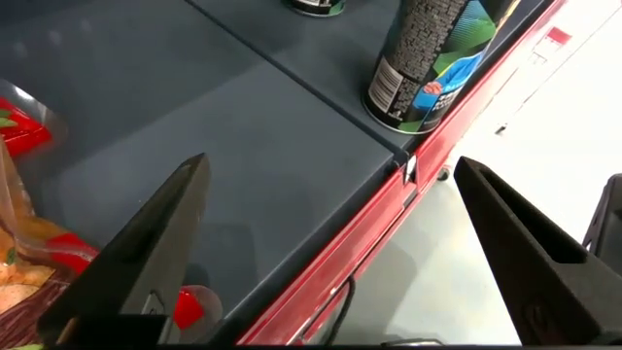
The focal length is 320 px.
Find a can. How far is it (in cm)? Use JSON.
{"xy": [443, 29], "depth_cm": 18.4}
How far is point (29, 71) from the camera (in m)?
0.236
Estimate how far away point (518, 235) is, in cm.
9.4
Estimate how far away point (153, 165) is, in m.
0.206
